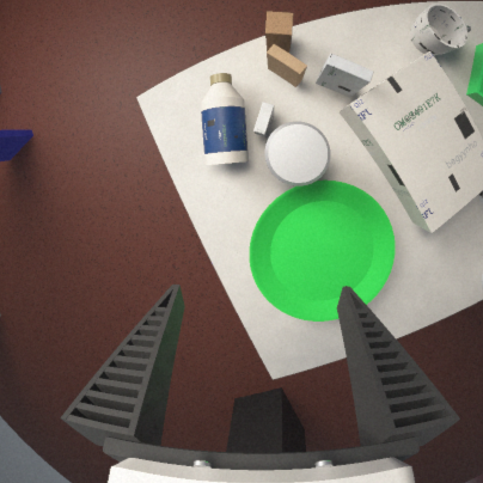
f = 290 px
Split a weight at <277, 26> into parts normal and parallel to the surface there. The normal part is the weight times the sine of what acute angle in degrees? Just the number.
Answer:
89
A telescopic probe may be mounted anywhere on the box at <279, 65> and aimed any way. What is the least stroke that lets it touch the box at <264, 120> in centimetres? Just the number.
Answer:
4.9
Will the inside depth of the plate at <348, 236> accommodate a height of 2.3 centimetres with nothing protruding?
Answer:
no
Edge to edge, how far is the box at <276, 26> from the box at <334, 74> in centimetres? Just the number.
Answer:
5.2
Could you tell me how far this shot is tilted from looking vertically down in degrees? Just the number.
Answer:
18
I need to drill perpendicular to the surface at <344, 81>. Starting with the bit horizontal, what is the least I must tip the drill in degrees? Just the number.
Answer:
0
